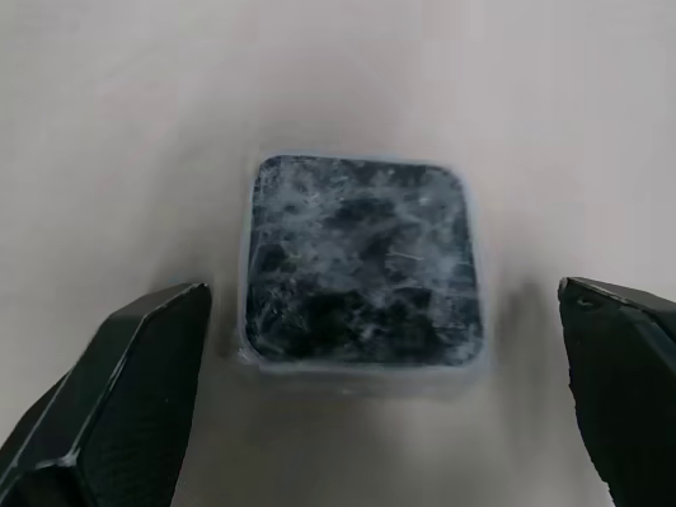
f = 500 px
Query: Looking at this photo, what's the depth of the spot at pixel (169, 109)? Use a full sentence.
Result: In camera coordinates, the spot at pixel (169, 109) has a depth of 12.8 centimetres.
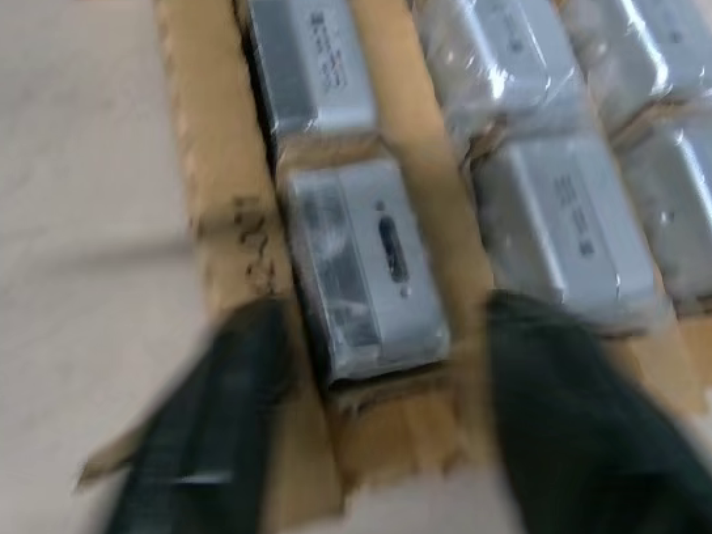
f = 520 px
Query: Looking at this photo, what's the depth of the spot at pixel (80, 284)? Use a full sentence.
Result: In camera coordinates, the spot at pixel (80, 284) has a depth of 12.8 centimetres.
